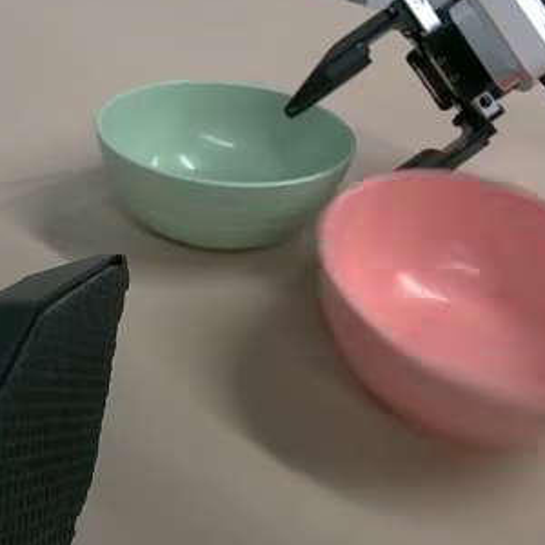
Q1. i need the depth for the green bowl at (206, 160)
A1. Measured from the camera, the green bowl at (206, 160) is 42.6 cm away.

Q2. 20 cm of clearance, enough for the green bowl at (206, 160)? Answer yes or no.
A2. yes

